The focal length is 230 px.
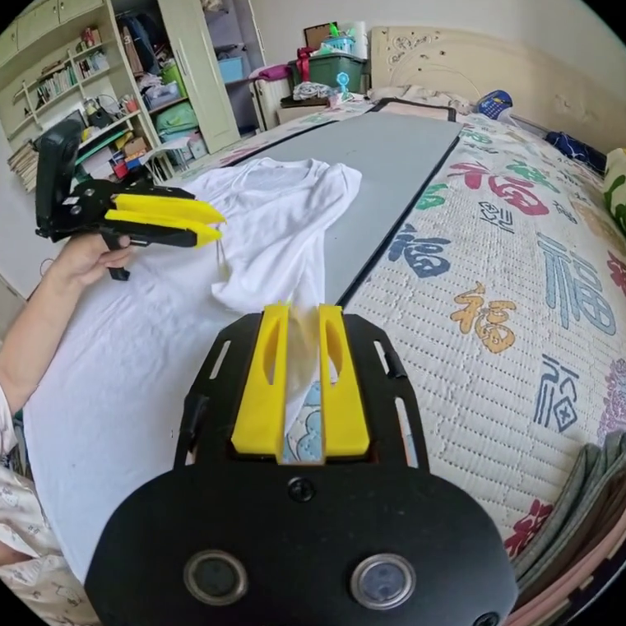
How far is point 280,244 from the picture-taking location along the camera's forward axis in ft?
1.092

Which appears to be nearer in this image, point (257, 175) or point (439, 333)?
point (439, 333)

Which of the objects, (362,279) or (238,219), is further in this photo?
(238,219)

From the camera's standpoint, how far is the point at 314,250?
12.84 inches

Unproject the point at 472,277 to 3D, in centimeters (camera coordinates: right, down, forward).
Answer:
(22.8, -5.0, 28.5)

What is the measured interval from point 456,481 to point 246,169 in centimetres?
81.1

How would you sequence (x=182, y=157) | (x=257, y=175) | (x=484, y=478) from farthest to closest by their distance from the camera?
1. (x=182, y=157)
2. (x=257, y=175)
3. (x=484, y=478)

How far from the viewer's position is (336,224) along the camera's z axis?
37.6 cm

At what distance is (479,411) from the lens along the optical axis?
0.191m

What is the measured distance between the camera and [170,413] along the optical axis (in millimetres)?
224

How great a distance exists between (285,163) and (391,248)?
0.432 m

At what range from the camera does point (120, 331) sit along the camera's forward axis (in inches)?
12.20

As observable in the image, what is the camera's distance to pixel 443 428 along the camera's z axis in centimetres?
19.2

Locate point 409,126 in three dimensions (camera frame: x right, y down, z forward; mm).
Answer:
(464, -877, 833)

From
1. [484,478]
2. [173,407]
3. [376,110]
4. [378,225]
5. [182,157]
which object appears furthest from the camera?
[182,157]

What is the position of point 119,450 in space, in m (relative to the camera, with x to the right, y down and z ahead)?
(-0.242, 0.174, 0.197)

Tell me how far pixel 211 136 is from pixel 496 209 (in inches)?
142.23

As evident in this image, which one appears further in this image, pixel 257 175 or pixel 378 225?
pixel 257 175

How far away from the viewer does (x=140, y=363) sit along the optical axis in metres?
0.269

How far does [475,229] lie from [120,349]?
2.092ft

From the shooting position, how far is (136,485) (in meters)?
0.173

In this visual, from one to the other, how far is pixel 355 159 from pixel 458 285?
0.497 metres

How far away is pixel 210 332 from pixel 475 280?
1.214 ft
